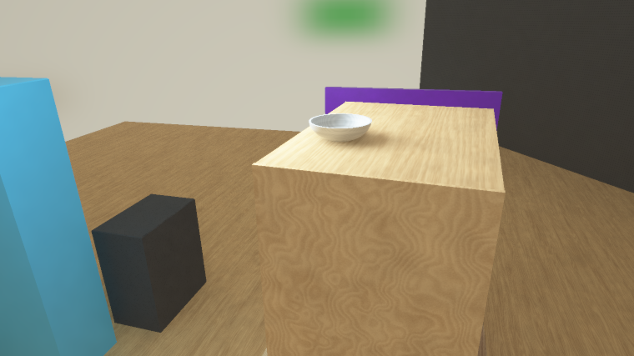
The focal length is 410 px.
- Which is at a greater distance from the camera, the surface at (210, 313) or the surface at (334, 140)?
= surface at (210, 313)
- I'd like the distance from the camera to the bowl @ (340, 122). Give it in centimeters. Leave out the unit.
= 70.2
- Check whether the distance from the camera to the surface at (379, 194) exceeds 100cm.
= no
